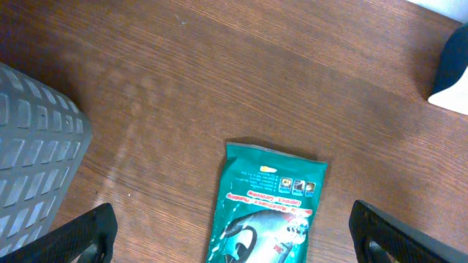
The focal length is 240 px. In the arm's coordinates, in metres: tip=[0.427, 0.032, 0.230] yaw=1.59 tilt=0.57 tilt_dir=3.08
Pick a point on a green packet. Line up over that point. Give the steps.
Green packet: pixel (272, 180)
Where the gripper would land: (225, 174)
Offset right in the image ≈ 0.062 m
Offset up in the image ≈ -0.006 m
Image right, in the arm's axes = (cos(yaw), sin(yaw)) = (cos(1.59), sin(1.59)) = (-0.019, 1.000)
Image up, in the arm's axes = (-sin(yaw), cos(yaw)) = (-1.000, -0.019)
Move = offset right * image right + offset up * image up = 0.062 * (-0.019, 1.000) + (-0.006) * (-1.000, -0.019) = (0.005, 0.062) m
Goal = tip + move = (0.427, 0.032) + (0.005, 0.062) = (0.432, 0.094) m
Length of the move = sqrt(0.005^2 + 0.062^2) = 0.062 m
Lined up before moving (within 0.02 m)? 0.062 >= 0.02, so no
